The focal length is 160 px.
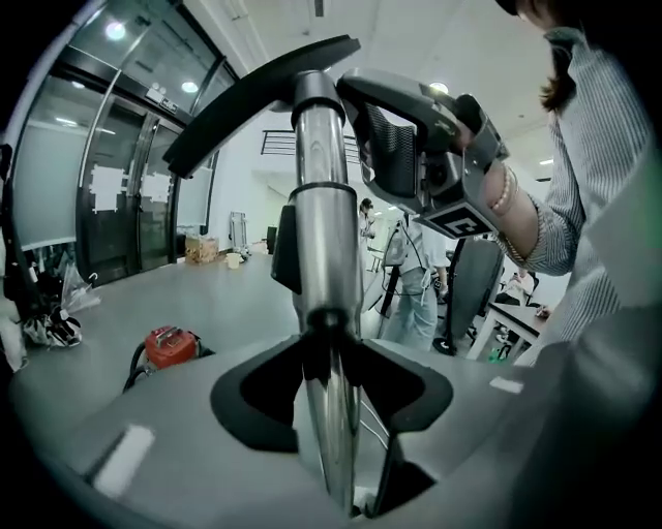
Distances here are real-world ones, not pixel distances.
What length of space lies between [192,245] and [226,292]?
1.598m

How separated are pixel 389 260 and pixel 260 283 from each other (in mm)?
2057

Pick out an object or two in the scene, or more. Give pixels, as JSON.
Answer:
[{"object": "chrome wand", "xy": [322, 239]}, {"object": "black floor nozzle", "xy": [249, 98]}]

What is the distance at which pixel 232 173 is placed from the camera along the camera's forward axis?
315.5 cm

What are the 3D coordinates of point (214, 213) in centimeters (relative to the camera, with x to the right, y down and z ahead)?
(-269.8, -115.3, 303.0)

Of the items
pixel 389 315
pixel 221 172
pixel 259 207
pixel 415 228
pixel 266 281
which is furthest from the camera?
pixel 259 207

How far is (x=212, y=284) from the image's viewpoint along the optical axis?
1.970 m

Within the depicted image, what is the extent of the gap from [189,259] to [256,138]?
3.795 meters

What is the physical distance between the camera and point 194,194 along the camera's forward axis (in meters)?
2.541

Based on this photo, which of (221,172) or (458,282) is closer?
(458,282)

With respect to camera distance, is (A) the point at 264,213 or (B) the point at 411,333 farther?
(A) the point at 264,213

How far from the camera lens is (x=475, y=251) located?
127.5 centimetres

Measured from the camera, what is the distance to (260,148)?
13.053 ft

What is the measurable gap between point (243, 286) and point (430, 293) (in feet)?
7.653

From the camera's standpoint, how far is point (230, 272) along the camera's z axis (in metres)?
2.579

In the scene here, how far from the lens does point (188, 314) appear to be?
3.961 feet

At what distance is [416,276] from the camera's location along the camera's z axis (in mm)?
1003

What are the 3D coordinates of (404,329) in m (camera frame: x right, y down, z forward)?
(0.593, 0.535, 1.141)
